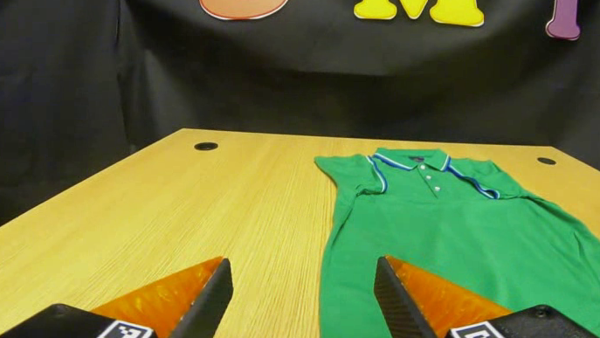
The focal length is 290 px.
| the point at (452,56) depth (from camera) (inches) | 22 |
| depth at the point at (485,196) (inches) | 15 |
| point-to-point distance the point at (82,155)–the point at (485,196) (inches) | 38 |
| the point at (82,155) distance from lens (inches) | 25 |
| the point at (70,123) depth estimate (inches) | 23 |
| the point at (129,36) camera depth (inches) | 25 |
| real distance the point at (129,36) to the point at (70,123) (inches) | 13 |
